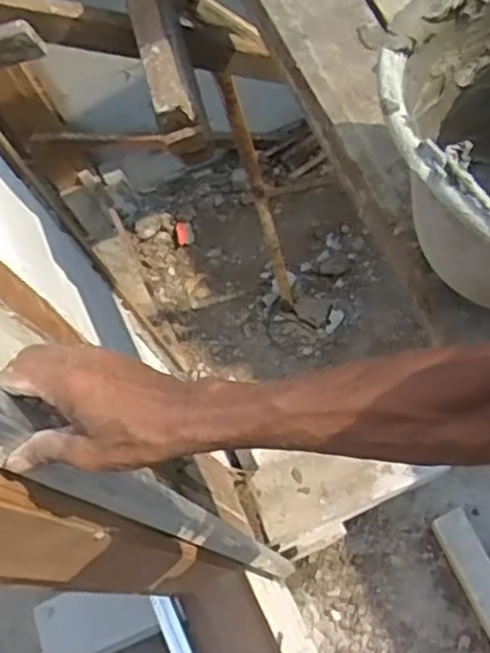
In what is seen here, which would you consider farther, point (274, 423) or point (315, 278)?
point (315, 278)

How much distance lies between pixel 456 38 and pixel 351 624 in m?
2.21

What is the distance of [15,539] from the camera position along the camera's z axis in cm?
63.5

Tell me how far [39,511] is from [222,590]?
0.91 m

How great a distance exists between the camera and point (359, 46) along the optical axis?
791 millimetres

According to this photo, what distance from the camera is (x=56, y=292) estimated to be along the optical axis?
130.0 cm

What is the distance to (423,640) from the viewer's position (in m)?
2.38

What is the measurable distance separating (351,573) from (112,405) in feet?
6.98

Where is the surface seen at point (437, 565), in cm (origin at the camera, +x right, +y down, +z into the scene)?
(66.2, 81.9, 237.1)

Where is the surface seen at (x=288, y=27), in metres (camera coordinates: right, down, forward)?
(0.053, -0.347, 0.825)

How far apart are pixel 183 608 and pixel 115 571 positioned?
0.47 metres

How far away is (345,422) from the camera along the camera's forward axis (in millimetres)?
475

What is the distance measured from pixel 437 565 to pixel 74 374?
2.17 metres

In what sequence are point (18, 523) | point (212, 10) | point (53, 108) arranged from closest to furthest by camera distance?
point (18, 523) → point (212, 10) → point (53, 108)

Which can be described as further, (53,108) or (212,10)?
(53,108)

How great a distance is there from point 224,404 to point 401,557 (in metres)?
2.11

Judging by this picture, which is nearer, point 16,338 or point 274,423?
point 274,423

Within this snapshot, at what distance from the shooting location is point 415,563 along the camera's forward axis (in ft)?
7.86

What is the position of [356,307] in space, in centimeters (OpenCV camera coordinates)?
(44.8, -7.6, 279.5)

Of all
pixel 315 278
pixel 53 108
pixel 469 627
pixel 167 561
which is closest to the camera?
pixel 167 561

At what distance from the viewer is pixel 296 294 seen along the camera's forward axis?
2.83 metres

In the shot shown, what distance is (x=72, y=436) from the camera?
51.4 centimetres

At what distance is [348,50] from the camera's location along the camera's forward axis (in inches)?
31.31
